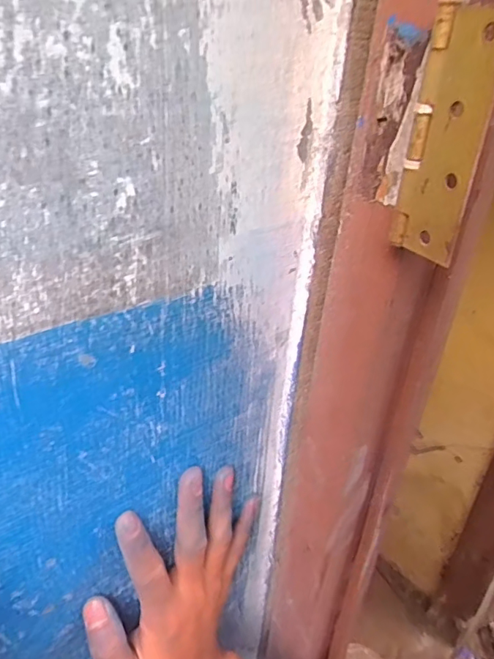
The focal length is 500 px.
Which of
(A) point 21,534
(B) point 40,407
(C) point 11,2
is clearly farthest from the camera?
(A) point 21,534

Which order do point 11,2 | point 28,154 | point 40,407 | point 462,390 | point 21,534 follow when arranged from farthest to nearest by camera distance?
point 462,390, point 21,534, point 40,407, point 28,154, point 11,2

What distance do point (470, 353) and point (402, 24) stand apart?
127.6 cm

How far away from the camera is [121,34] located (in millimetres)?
176

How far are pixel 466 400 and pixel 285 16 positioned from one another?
138.5 cm

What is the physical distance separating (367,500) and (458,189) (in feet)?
0.807

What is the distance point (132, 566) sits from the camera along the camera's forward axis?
0.966 feet

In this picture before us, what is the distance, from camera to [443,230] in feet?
0.692

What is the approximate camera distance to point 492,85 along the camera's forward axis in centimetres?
17.9

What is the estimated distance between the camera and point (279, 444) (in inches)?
14.51

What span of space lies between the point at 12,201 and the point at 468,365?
54.66 inches

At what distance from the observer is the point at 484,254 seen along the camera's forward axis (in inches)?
49.22

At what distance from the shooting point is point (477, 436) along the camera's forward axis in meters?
1.446

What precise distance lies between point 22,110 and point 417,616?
7.049 feet

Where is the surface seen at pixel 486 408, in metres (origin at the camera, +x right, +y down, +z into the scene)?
(0.650, 0.215, 1.395)

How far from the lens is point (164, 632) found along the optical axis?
0.311m

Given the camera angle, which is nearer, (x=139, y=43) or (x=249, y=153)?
(x=139, y=43)

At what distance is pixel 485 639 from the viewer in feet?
5.567

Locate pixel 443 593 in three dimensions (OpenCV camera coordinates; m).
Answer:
(0.611, 0.819, 1.605)

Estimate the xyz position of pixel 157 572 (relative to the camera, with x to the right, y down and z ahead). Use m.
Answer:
(-0.054, 0.146, 0.305)

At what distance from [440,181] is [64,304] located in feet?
0.535

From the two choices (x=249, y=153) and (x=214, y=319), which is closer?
(x=249, y=153)

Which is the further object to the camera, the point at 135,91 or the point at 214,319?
the point at 214,319
